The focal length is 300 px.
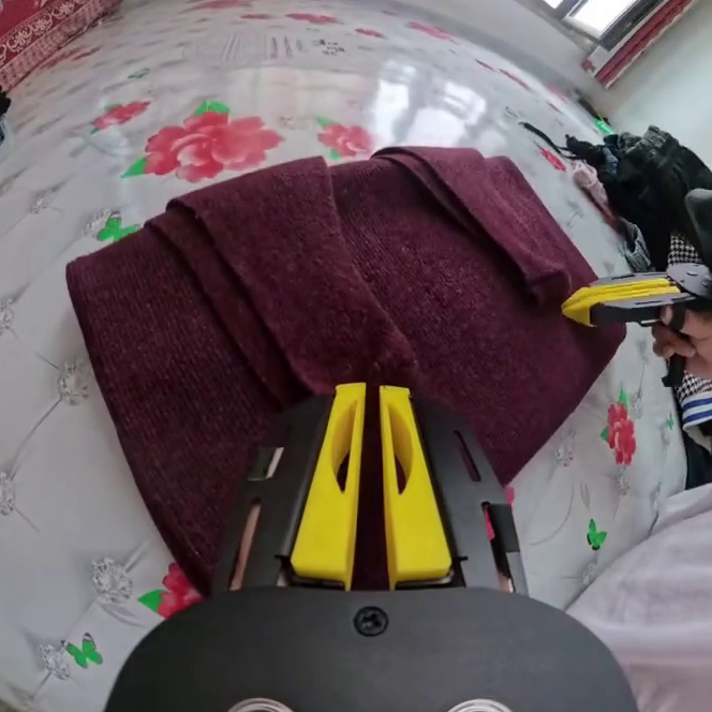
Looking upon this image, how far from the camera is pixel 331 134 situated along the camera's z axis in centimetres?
27.2

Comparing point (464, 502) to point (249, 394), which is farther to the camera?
point (249, 394)

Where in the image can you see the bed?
(20, 379)

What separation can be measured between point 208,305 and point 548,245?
297mm

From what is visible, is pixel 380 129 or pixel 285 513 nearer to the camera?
pixel 285 513

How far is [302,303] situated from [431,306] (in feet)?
0.264

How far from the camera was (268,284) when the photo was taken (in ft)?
0.538

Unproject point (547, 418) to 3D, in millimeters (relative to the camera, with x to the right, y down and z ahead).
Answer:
(137, 42, 185)

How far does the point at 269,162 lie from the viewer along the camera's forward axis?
23.6 cm

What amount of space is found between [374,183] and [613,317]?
21.6 centimetres

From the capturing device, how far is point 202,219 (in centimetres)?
15.7

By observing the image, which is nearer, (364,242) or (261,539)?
(261,539)

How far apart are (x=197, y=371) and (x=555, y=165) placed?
642 mm

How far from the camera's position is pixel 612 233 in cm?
40.2

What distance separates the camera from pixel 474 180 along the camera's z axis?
9.60 inches

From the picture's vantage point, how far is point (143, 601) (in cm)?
10.9

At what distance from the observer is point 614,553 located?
7.32 inches

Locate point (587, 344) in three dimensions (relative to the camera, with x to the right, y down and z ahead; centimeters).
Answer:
(20.4, -1.5, 22.0)
